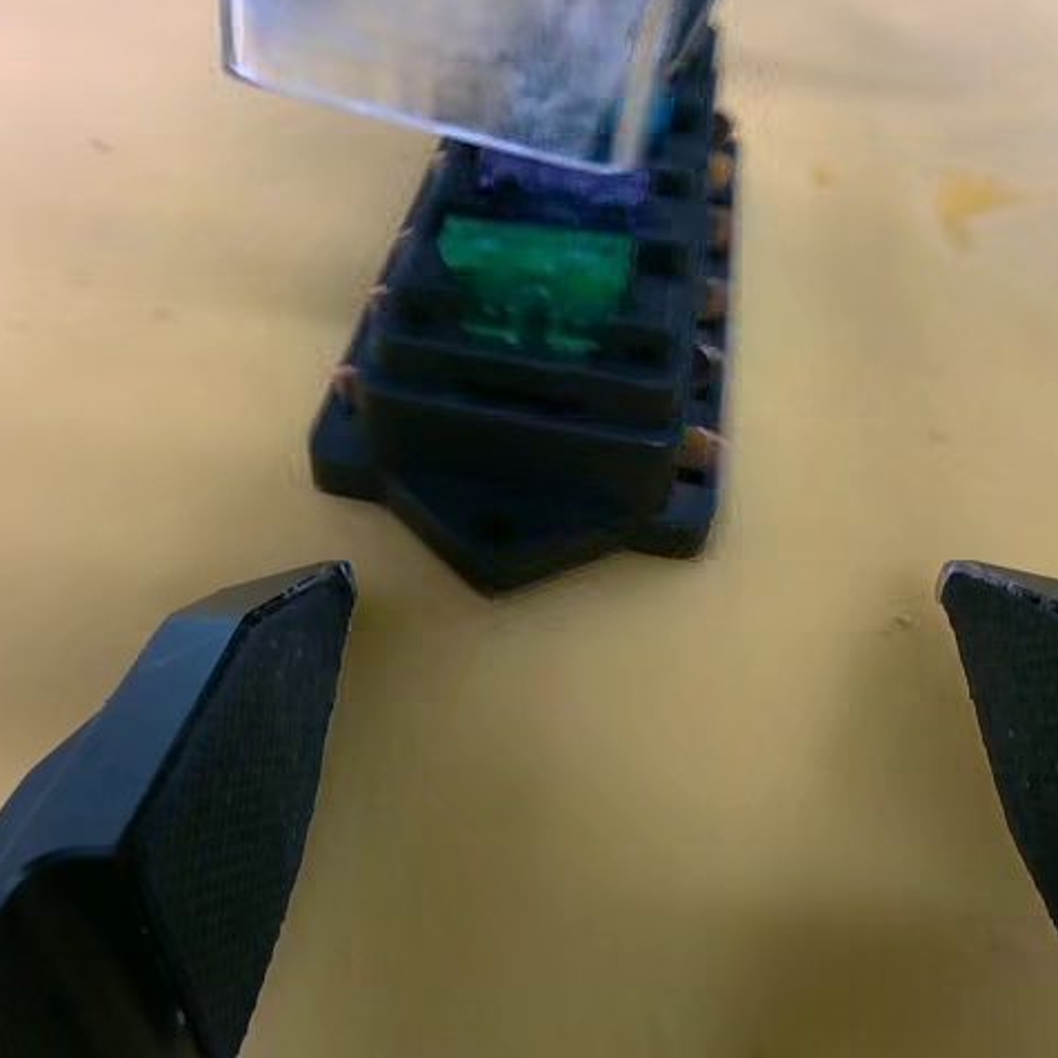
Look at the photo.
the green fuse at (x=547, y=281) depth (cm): 10.0
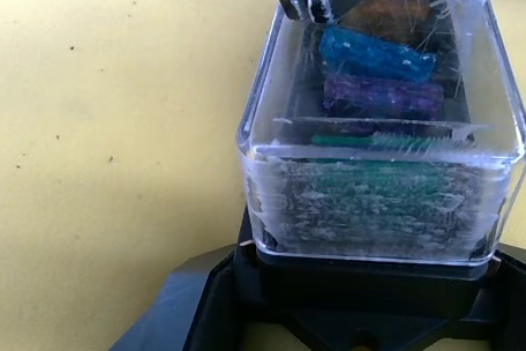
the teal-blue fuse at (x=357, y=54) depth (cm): 7.7
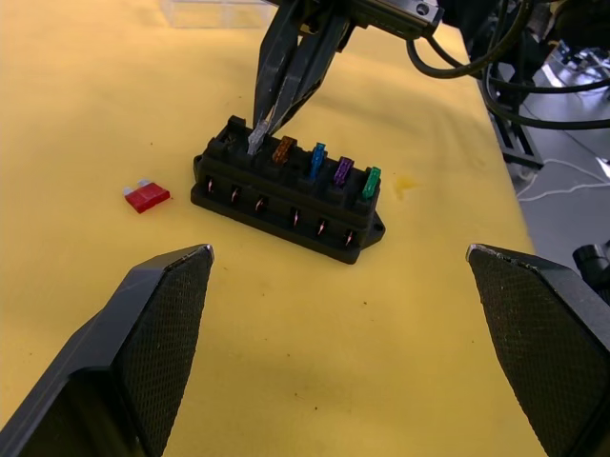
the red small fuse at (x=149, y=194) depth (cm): 19.8
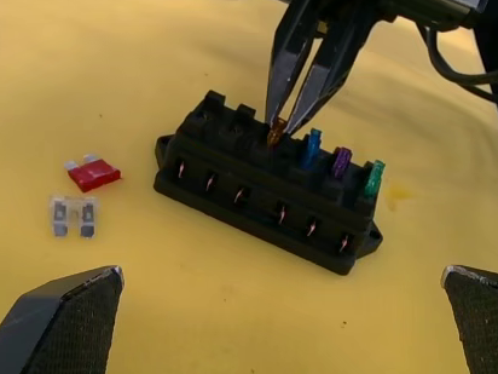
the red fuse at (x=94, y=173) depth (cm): 20.7
